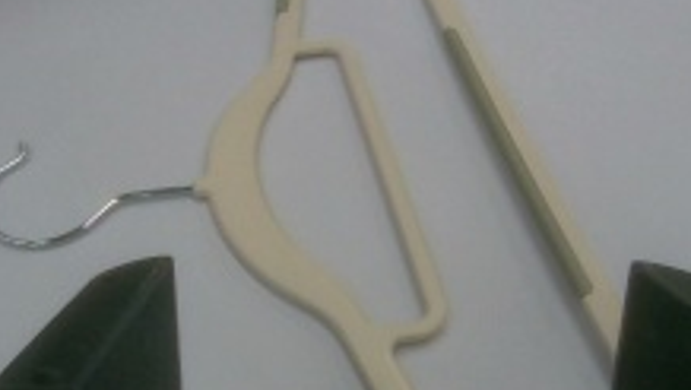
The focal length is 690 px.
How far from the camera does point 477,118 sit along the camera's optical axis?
0.295 metres

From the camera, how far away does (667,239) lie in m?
0.256

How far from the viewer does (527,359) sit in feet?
0.721

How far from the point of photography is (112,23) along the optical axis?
326 millimetres

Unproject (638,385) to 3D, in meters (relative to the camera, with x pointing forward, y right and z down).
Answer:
(0.093, 0.040, 0.026)

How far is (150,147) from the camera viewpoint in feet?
0.901

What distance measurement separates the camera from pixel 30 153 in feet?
0.881

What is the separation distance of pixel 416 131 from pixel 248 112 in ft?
0.229

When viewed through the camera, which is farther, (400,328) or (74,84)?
(74,84)

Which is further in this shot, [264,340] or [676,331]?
[264,340]

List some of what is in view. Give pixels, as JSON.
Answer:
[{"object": "loose hanger", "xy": [299, 214]}]

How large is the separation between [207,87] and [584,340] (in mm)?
183

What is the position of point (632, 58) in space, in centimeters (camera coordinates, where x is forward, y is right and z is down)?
(32.8, 13.4, -6.3)

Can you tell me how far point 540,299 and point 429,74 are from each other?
0.400 ft

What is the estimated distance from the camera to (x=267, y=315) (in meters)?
0.226

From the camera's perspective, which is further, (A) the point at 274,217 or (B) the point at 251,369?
(A) the point at 274,217

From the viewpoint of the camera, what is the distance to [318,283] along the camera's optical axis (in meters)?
0.234

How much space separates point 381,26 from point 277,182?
111mm
